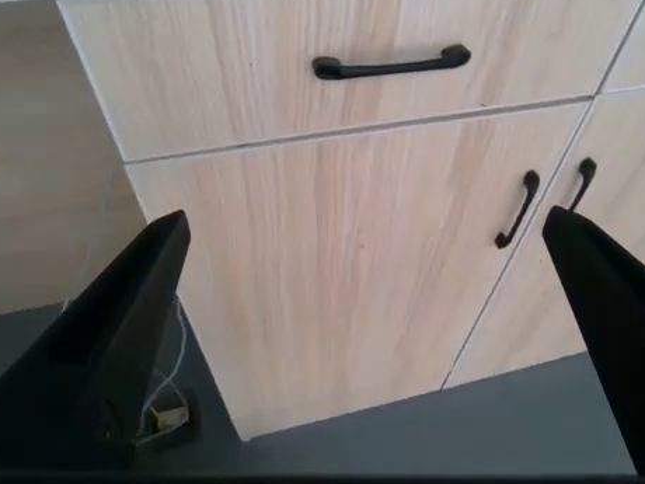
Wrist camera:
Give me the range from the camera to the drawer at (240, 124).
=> Roughly 38.3 cm.
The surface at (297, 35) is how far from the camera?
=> Roughly 33.7 cm.
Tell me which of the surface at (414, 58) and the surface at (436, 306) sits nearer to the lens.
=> The surface at (414, 58).
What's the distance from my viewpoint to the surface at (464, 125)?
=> Roughly 45.9 cm.
